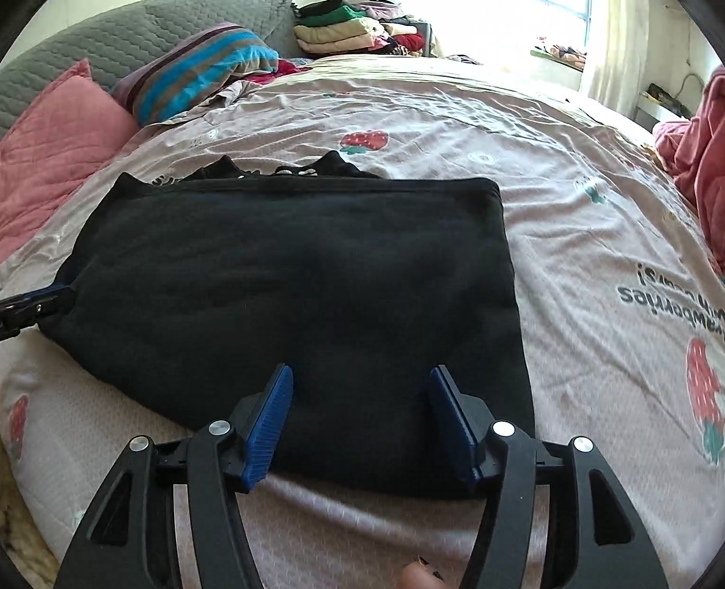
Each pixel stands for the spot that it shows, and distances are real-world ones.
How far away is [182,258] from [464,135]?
36.1 cm

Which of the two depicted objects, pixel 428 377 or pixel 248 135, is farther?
pixel 248 135

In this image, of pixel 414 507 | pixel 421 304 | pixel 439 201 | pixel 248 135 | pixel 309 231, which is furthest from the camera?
pixel 248 135

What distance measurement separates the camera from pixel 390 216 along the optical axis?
18.9 centimetres

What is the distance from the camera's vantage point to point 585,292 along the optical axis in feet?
0.538

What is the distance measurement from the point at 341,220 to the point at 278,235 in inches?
1.68

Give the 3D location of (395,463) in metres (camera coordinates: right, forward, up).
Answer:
(0.012, 0.096, -0.064)

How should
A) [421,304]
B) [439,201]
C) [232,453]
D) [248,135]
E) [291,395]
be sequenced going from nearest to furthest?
[232,453] → [291,395] → [421,304] → [439,201] → [248,135]

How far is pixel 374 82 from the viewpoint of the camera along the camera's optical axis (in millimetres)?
510

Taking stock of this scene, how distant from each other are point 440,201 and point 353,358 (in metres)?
0.136

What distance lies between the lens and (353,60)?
40.66 inches

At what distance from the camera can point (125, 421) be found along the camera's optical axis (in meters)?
0.112

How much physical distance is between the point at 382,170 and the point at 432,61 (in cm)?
131.3

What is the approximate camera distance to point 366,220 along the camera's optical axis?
0.186 m

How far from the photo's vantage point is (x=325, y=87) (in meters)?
0.505

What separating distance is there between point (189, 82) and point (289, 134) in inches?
21.71

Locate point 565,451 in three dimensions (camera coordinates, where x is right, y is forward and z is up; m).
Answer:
(0.059, 0.059, -0.045)

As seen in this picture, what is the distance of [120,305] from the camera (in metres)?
0.138

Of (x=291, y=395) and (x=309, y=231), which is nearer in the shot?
(x=291, y=395)

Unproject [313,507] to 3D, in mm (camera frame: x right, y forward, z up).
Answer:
(-19, 88, -82)

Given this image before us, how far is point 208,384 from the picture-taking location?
11.3 centimetres

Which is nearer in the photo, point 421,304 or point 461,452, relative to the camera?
point 461,452

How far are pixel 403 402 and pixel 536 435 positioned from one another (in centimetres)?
6.6
